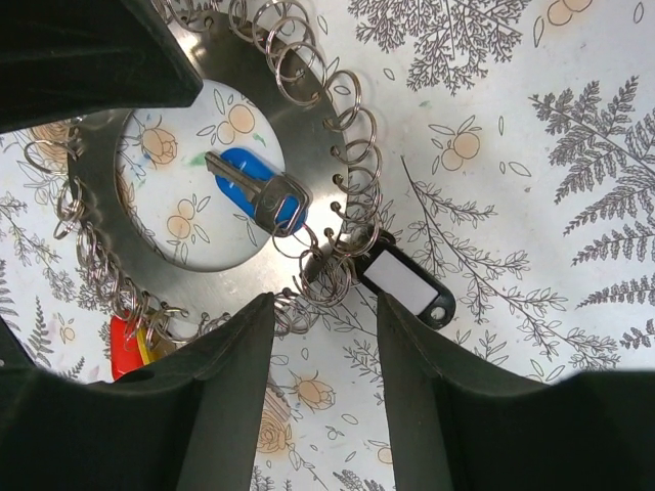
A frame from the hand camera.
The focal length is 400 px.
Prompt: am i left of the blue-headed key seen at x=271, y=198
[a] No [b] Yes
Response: a

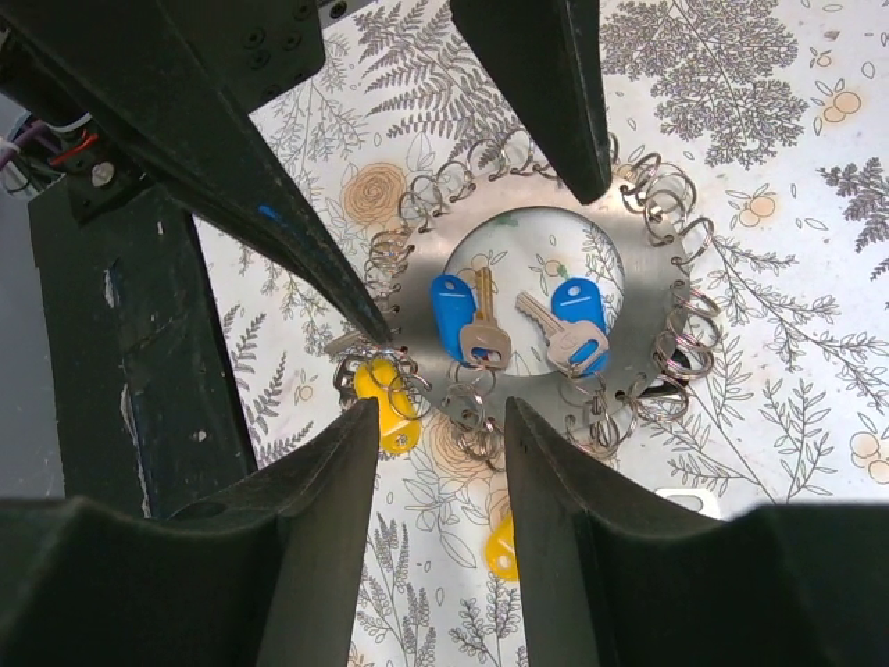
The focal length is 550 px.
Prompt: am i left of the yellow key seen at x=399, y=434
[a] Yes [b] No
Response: b

